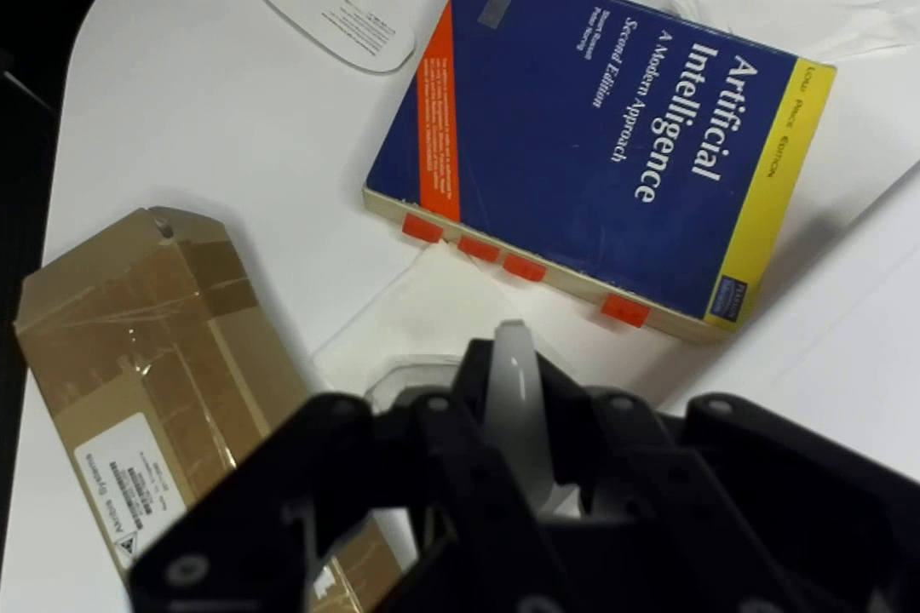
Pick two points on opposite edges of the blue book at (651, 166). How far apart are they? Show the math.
Physical size ≈ 23.8 cm
Endpoints: (413, 81), (783, 214)
Size in pixels = √((783 − 413)² + (214 − 81)²) = 393 px
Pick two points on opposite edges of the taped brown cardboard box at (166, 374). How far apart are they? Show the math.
Physical size ≈ 13.8 cm
Endpoints: (57, 430), (269, 323)
Size in pixels = √((269 − 57)² + (430 − 323)²) = 237 px
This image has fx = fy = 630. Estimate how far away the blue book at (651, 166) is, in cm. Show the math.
Depth = focal length × physical size ÷ size in pixels = 630 × 23.8 ÷ 393 = 38.2 cm
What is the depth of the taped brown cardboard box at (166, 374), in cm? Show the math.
Depth = focal length × physical size ÷ size in pixels = 630 × 13.8 ÷ 237 = 36.7 cm
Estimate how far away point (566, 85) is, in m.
0.393
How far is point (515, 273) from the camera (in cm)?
39.6
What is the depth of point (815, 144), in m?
0.420
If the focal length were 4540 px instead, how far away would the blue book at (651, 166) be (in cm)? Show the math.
Depth = focal length × physical size ÷ size in pixels = 4540 × 23.8 ÷ 393 = 274.9 cm
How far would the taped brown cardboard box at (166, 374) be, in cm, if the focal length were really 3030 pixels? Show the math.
Depth = focal length × physical size ÷ size in pixels = 3030 × 13.8 ÷ 237 = 176.4 cm
